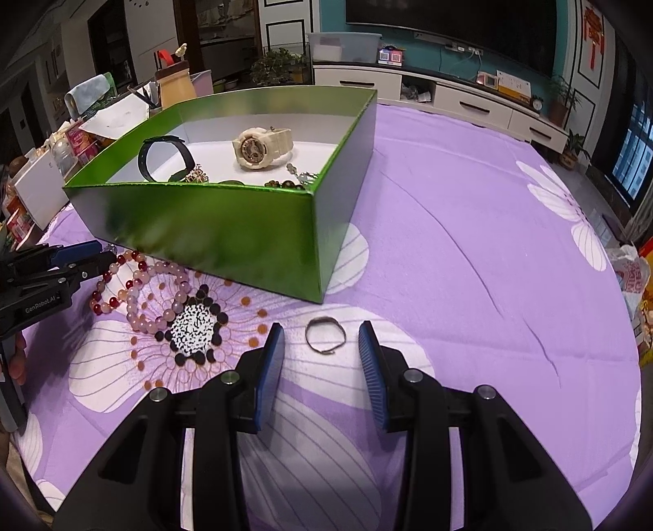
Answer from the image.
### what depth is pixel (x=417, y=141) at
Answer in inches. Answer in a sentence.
I'd say 11.2 in.

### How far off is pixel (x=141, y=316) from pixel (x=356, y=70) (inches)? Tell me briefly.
approx 70.9 in

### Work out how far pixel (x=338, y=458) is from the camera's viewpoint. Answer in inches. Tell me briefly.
3.6 in.

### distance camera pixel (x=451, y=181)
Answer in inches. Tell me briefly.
8.8 in, roughly.

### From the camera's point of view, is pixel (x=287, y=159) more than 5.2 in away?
yes

